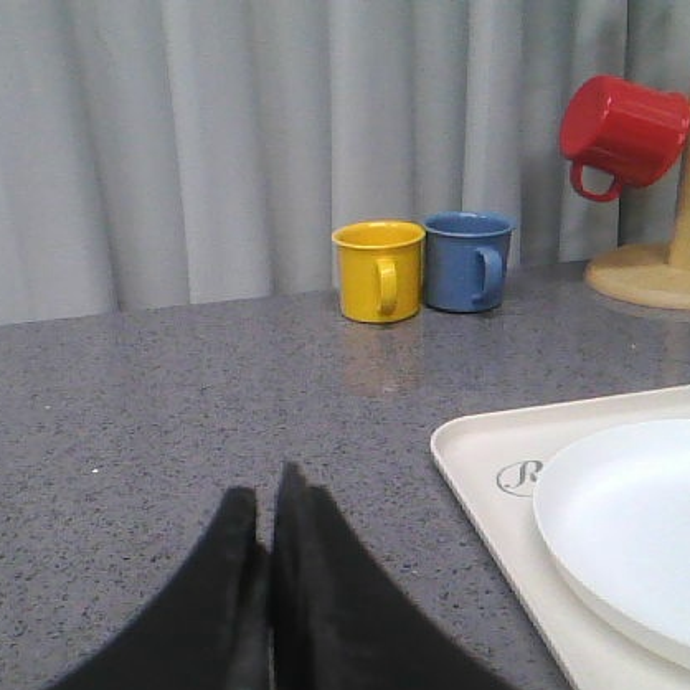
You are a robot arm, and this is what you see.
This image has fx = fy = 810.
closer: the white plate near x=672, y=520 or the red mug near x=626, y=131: The white plate.
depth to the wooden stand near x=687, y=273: 69.3 centimeters.
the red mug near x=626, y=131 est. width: 9.1 centimeters.
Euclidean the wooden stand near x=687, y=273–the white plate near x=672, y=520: 37.0 centimeters.
